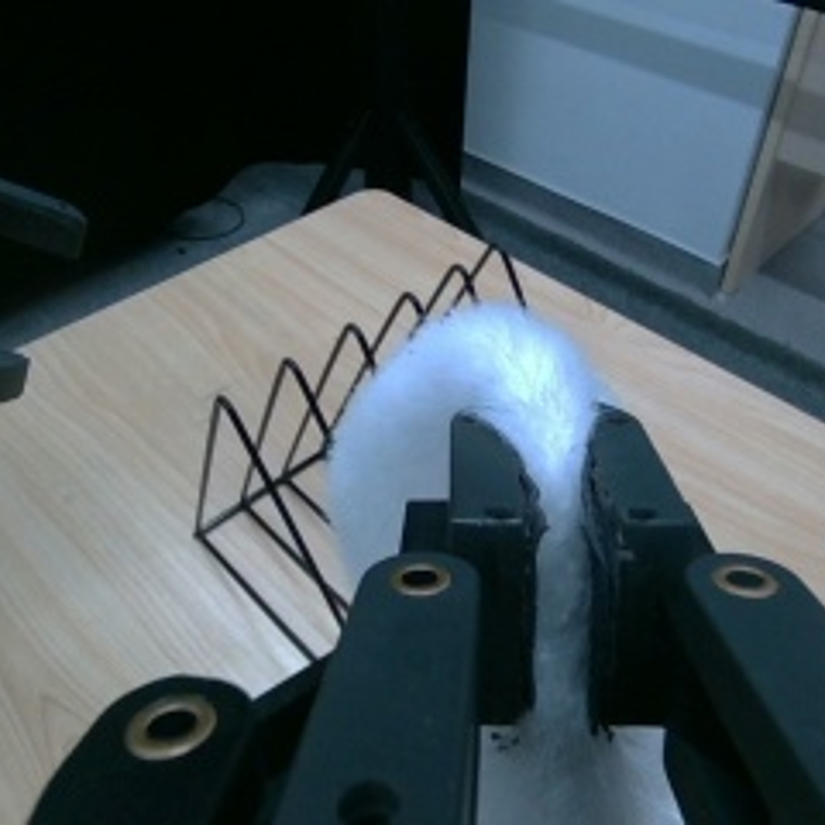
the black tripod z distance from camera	1.633 metres.
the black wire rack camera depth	0.460 metres.
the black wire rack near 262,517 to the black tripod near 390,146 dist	1.340 metres.
